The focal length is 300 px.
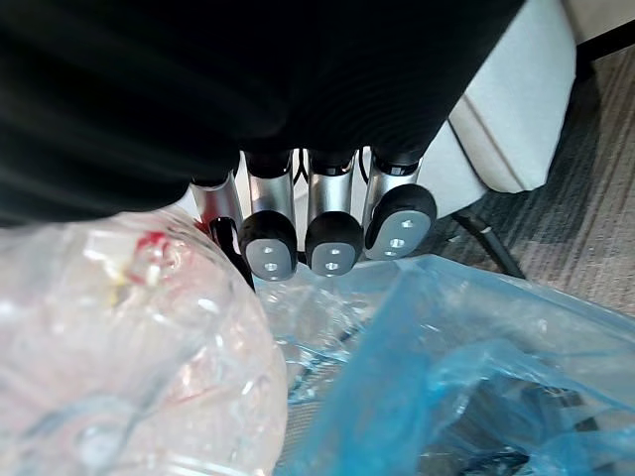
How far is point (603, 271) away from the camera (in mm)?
366

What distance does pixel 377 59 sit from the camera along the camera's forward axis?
47 millimetres

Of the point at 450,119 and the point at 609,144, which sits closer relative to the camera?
the point at 450,119

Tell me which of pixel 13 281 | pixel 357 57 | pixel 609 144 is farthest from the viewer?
pixel 609 144

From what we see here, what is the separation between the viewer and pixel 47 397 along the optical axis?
7.3cm

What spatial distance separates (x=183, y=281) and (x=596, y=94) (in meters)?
0.819

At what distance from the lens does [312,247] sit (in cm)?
11.3

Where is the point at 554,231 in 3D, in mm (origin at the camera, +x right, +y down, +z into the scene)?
(368, -26, 447)

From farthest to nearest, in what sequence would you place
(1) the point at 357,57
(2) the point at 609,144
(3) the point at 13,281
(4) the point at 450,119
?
(2) the point at 609,144 > (4) the point at 450,119 > (3) the point at 13,281 > (1) the point at 357,57

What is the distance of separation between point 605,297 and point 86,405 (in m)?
0.484

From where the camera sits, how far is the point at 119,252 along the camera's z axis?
82mm

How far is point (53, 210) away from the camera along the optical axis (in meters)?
0.060

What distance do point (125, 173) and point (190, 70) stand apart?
0.082 ft

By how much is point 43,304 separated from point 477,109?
392mm

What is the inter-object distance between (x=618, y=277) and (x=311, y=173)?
17.59 inches

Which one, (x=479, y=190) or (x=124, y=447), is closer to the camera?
(x=124, y=447)

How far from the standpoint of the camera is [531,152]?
1.229ft

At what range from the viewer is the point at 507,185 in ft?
1.229

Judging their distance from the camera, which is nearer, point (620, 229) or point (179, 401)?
point (179, 401)

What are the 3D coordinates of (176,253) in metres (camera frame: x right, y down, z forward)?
(-0.039, 0.001, 0.089)

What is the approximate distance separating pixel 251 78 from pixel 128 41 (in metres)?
0.018

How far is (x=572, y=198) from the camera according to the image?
1.515ft

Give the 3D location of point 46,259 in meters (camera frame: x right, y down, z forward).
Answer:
(-0.062, 0.002, 0.071)
